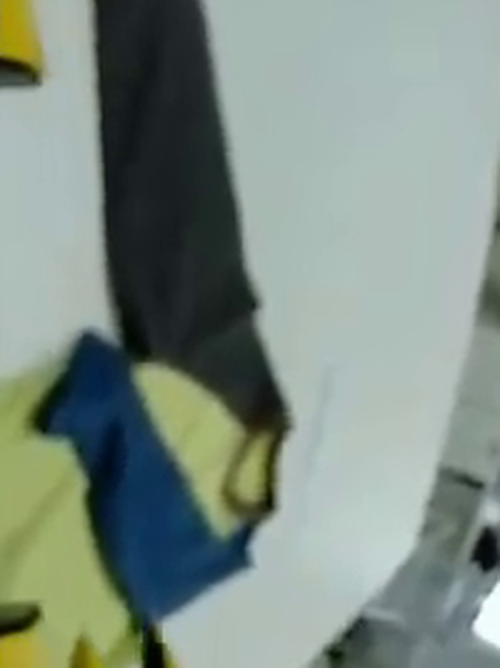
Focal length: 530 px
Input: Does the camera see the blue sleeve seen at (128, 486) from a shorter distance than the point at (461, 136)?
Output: yes
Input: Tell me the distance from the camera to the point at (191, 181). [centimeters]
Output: 37.5 cm
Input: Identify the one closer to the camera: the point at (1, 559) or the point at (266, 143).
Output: the point at (1, 559)
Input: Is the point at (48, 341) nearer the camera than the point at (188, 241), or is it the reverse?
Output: the point at (48, 341)
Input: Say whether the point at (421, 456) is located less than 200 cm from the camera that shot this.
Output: yes
